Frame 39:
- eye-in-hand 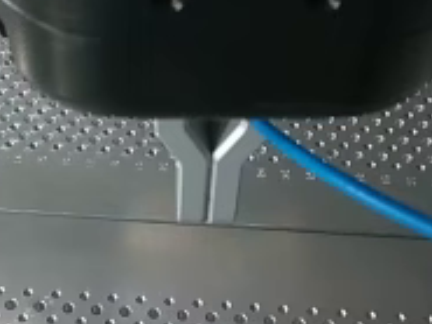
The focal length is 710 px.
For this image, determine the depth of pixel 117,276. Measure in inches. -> 19.9 inches
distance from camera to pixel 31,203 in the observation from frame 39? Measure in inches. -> 21.2 inches
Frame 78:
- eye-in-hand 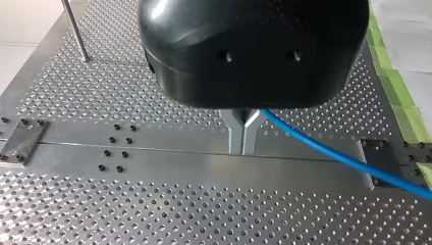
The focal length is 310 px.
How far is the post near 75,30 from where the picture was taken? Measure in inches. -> 25.3 inches
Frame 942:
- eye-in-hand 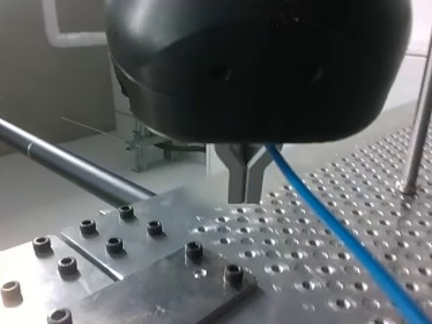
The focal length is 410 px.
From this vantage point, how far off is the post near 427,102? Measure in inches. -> 12.3 inches
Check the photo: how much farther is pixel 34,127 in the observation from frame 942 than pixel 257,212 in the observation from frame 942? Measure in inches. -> 80.2 inches
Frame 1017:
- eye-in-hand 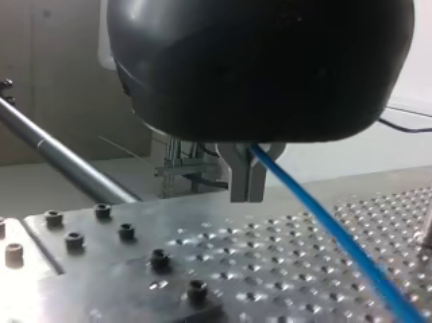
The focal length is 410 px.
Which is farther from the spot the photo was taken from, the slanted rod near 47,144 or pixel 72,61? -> pixel 72,61
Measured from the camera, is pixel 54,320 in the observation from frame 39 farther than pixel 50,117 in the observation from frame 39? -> no
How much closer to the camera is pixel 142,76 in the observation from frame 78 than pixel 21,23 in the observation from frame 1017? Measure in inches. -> 54.8 inches
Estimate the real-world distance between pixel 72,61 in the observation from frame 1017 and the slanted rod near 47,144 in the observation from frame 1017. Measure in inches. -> 76.9 inches
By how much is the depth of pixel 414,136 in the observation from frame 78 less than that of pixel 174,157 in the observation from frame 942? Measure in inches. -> 66.7 inches
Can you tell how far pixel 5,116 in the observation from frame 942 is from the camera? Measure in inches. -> 87.2 inches
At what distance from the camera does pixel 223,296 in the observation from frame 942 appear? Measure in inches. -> 7.9 inches
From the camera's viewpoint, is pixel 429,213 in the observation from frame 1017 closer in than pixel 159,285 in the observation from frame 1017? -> no
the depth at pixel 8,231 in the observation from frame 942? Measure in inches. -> 62.0 inches
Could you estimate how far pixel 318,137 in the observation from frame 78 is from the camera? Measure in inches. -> 22.5 inches
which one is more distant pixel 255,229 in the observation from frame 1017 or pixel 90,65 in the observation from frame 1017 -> pixel 90,65 in the observation from frame 1017
